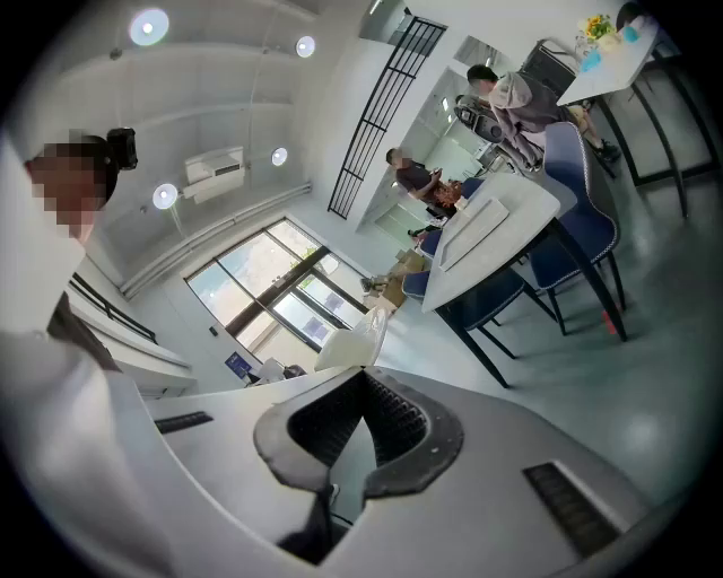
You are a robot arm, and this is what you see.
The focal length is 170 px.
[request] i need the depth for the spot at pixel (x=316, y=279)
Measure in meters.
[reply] 4.301 meters
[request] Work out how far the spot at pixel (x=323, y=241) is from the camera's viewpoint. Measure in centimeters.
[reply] 480.1 centimeters
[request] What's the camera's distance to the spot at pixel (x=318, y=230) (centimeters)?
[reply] 481.0 centimeters
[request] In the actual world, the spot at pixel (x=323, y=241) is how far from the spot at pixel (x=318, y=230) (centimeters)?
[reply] 36.3 centimeters
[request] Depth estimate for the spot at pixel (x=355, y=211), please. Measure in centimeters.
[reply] 514.0 centimeters
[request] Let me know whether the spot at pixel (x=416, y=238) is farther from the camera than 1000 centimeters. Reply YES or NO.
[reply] NO
